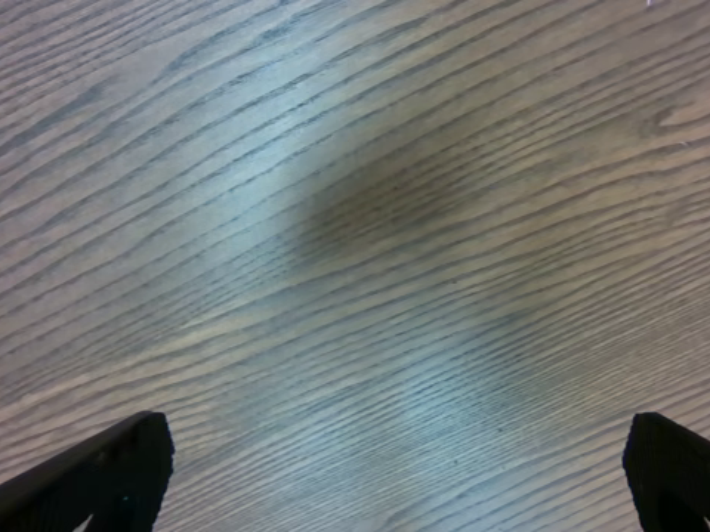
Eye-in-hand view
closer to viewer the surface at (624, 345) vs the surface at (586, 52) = The surface at (586, 52).
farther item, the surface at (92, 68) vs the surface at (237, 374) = The surface at (237, 374).
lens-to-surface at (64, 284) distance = 9.8 inches.
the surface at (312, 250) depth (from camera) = 9.7 inches.
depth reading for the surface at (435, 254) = 9.8 inches.
